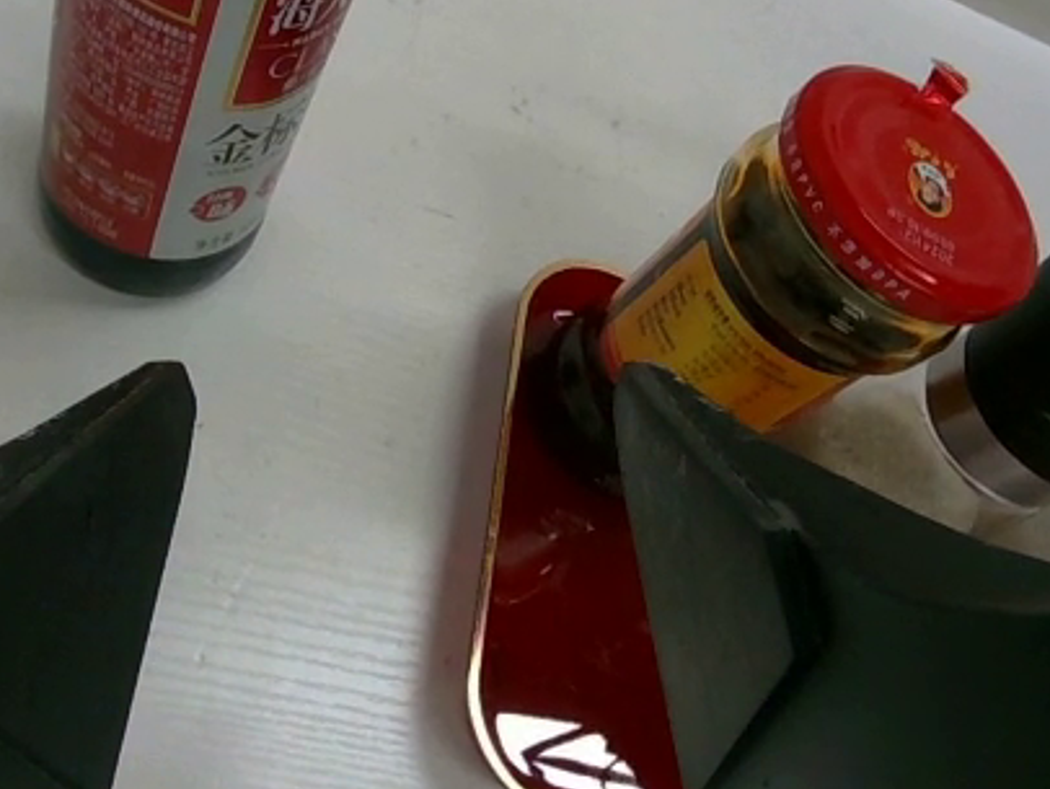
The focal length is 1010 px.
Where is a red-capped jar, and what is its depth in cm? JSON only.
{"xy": [867, 231], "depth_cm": 20.7}
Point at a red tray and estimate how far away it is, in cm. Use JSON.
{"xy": [567, 710], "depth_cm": 27.1}
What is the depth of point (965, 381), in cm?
25.7
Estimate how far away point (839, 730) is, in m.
0.068
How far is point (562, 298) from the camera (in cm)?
33.1
